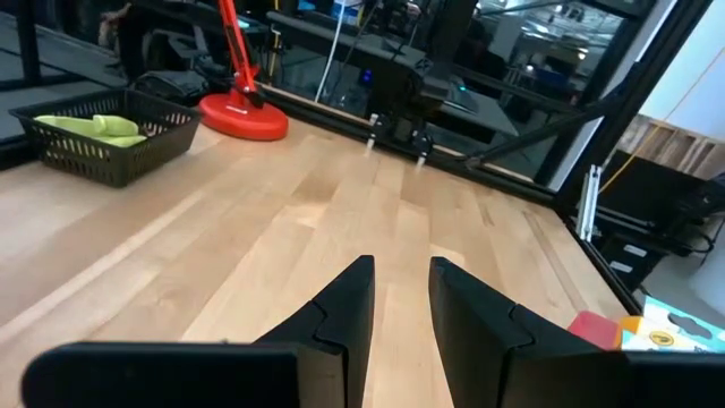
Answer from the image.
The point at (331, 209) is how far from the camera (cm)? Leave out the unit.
46.8
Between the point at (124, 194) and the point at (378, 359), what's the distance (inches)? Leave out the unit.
11.6
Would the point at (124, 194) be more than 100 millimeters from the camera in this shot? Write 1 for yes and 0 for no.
1
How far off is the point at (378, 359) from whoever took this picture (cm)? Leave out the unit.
28.6
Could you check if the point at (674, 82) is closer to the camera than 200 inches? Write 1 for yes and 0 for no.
1
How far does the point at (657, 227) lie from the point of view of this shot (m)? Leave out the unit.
0.784
